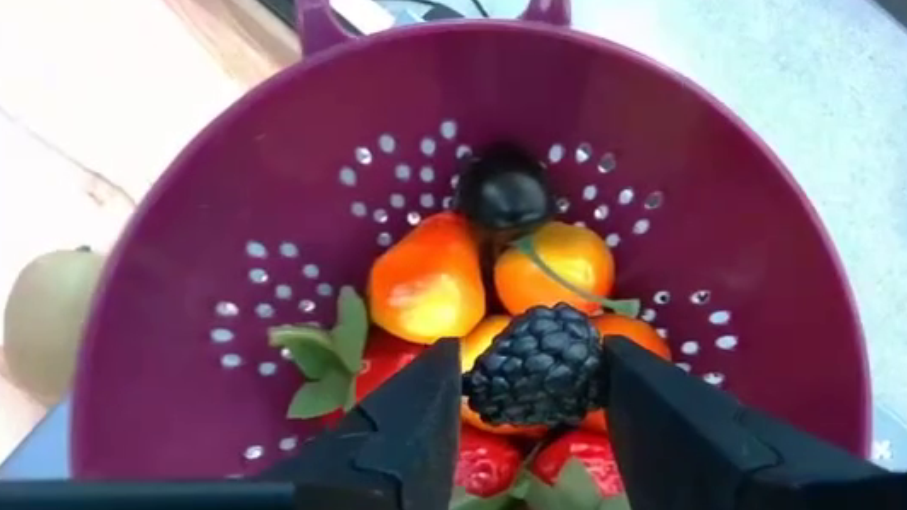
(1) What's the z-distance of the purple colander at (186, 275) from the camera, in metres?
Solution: 0.112 metres.
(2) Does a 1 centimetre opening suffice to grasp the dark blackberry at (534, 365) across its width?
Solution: Nope.
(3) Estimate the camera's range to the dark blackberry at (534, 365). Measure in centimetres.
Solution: 9.9 centimetres.
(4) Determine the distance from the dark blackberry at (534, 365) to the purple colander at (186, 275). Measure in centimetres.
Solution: 7.2 centimetres.
